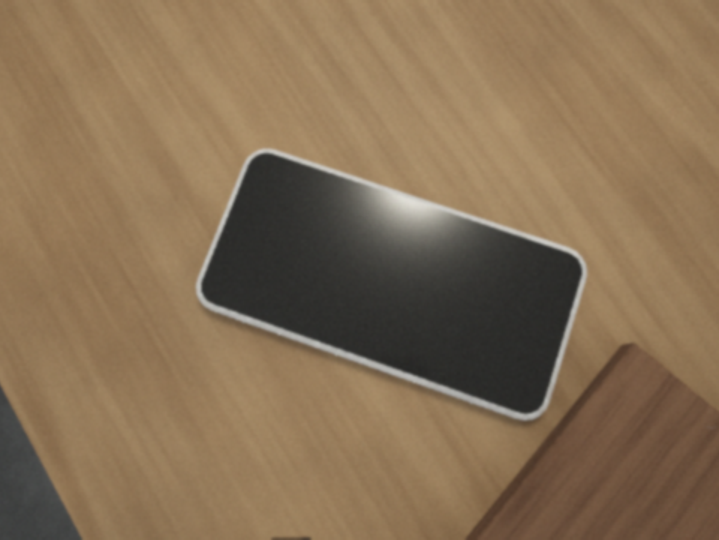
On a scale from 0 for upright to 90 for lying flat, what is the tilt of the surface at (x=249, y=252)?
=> 90°
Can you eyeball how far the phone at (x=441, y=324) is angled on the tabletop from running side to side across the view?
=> 20°
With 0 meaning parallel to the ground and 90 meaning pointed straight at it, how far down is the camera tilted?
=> 80°
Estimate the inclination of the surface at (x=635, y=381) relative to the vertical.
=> 90°
